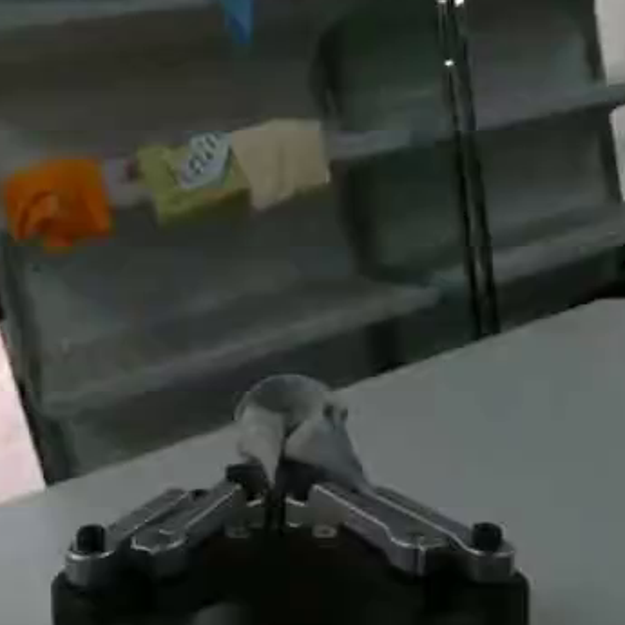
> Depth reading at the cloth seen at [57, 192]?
It's about 107.8 cm away.
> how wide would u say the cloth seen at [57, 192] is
I'd estimate 18.1 cm.
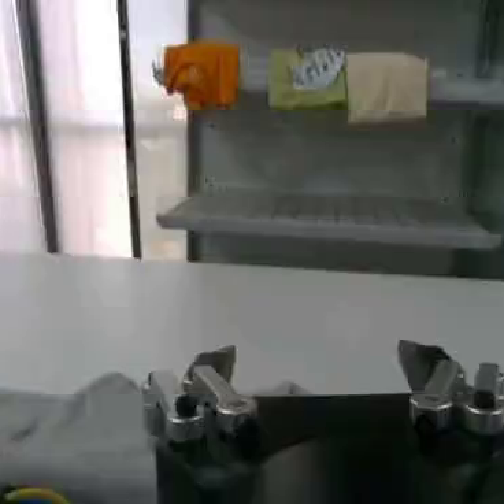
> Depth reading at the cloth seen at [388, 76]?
It's about 108.0 cm away.
